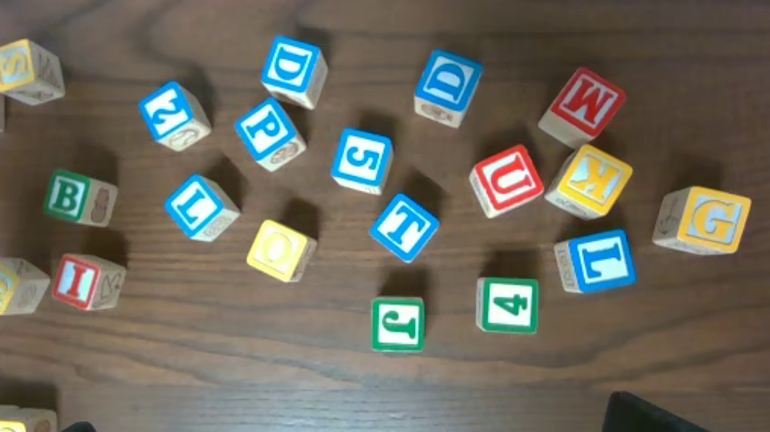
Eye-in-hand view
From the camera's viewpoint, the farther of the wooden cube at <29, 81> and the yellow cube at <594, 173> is the wooden cube.
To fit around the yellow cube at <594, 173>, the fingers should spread 33mm.
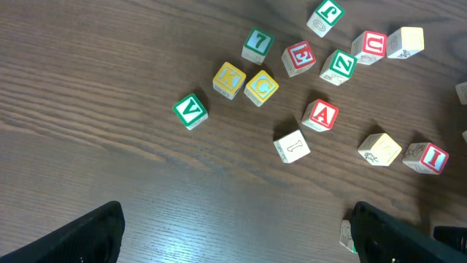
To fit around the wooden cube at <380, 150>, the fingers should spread 40mm.
